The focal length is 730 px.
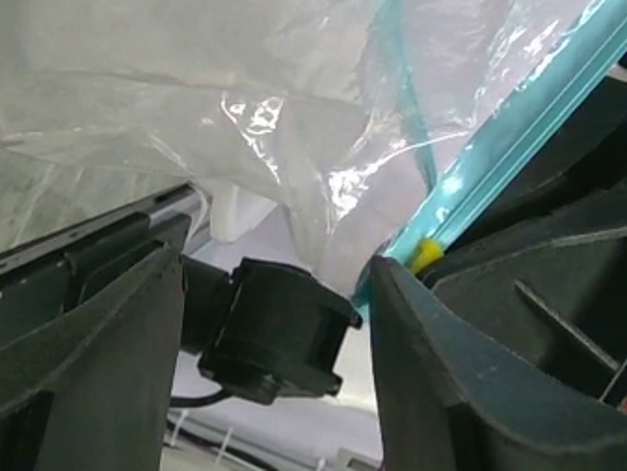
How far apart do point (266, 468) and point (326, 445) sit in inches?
2.76

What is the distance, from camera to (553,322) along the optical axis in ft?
0.608

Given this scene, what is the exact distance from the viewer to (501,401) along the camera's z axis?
0.078 metres

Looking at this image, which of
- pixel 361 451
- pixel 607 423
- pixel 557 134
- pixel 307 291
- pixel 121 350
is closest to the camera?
pixel 607 423

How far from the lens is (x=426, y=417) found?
86 mm

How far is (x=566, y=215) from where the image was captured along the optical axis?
182 millimetres

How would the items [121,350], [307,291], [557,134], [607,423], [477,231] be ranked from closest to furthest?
[607,423] → [121,350] → [477,231] → [557,134] → [307,291]

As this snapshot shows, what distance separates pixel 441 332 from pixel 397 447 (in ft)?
0.068

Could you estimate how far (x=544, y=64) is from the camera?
153mm

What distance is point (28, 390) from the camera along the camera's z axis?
0.255 feet

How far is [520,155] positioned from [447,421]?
95 millimetres

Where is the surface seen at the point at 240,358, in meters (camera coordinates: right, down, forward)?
(-0.045, 0.076, 0.460)

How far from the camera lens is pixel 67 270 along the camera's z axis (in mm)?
407

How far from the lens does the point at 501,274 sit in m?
0.166

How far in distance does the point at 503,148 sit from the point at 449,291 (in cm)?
3.3

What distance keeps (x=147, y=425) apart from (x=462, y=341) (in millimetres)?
54

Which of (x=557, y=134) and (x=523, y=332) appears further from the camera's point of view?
(x=557, y=134)

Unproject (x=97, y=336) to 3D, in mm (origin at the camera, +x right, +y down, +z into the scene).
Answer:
(-28, 13, 96)

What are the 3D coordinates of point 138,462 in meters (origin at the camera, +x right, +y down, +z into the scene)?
(-0.027, 0.035, 0.113)

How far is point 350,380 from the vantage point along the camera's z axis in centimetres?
49.9

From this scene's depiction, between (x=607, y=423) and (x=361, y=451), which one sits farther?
(x=361, y=451)

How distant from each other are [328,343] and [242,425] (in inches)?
15.29

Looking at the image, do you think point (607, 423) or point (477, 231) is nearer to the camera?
point (607, 423)
